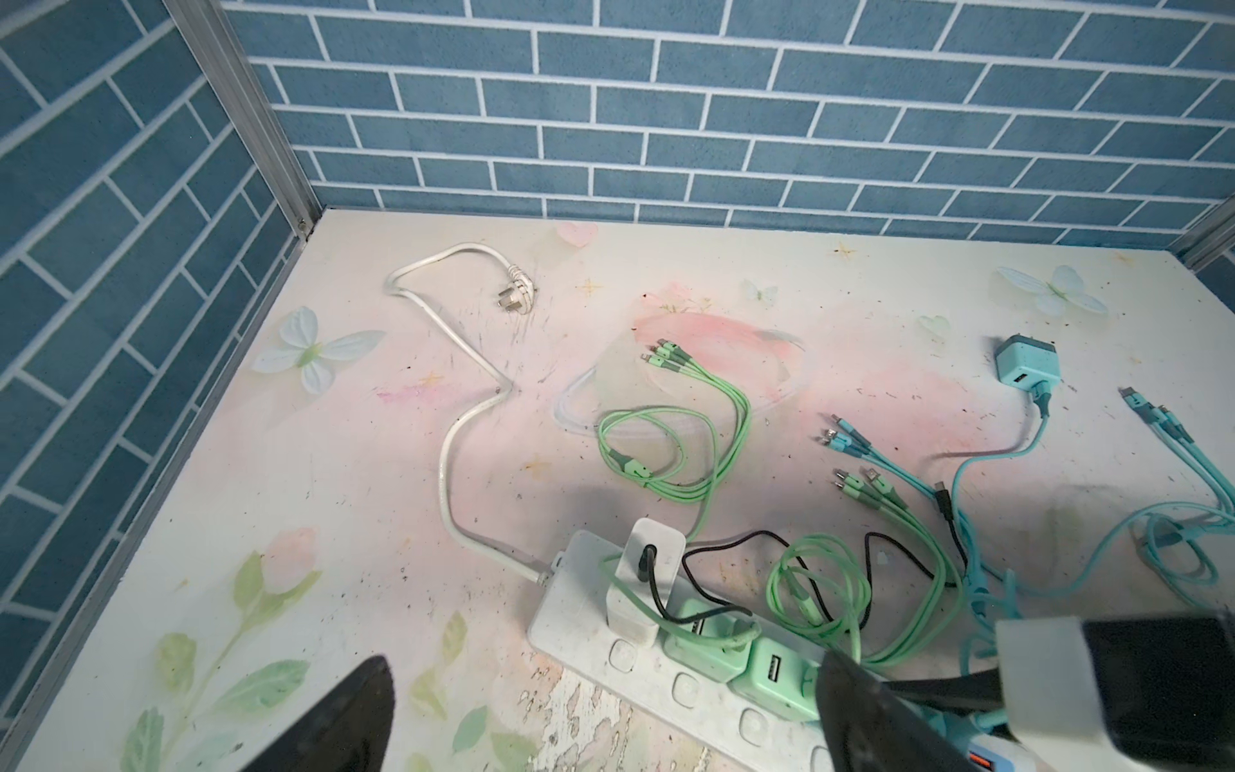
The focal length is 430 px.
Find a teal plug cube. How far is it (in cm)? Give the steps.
Position in the image: (1026, 360)
Edge pixels: (1020, 389), (1036, 339)
Size in pixels = √((1036 − 1020)² + (389 − 339)²) = 52 px
Physical size ≈ 5.2 cm
Distance = focal length × physical size / size in pixels = 430 × 5.2 / 52 = 43.0 cm
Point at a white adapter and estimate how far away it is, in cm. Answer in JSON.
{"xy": [632, 625], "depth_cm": 24.1}
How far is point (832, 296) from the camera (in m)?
0.501
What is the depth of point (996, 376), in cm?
45.0
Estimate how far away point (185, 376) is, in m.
0.427
